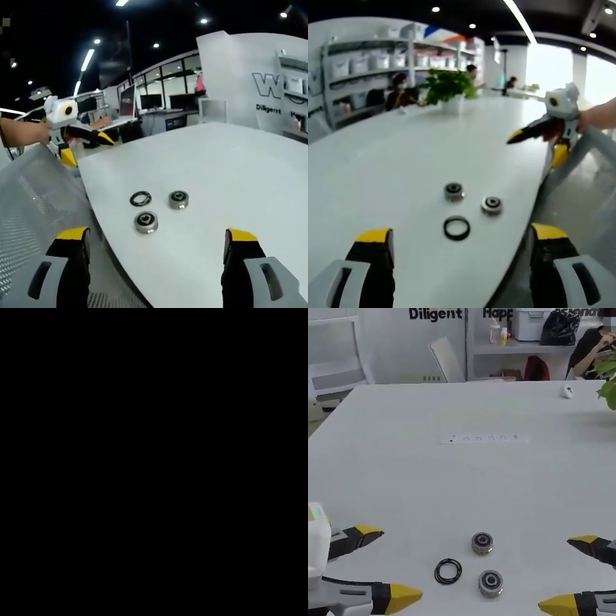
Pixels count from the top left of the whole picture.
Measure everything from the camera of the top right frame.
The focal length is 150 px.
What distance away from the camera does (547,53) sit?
3695mm

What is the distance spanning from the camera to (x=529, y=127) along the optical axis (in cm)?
33.1

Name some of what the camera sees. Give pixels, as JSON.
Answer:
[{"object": "ring", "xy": [457, 228]}]

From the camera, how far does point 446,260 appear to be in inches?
7.36

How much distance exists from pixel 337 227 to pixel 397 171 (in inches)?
8.89

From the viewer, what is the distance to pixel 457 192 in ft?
0.982

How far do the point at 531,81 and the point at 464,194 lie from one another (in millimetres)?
5341

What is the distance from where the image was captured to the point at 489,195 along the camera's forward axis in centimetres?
31.4

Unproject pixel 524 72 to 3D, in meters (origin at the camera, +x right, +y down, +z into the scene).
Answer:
(2.141, -2.809, 4.386)

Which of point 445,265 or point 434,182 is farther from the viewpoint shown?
point 434,182

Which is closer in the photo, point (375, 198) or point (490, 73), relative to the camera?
point (375, 198)

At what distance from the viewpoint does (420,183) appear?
0.349 metres

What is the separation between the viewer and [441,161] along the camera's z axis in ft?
1.454

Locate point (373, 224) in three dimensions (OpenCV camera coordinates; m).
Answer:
(-0.171, 0.136, 0.235)

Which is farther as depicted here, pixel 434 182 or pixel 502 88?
pixel 502 88

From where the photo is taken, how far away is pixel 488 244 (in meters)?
0.213

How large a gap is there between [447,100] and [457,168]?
1.916 ft

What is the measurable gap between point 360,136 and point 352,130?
0.626 ft
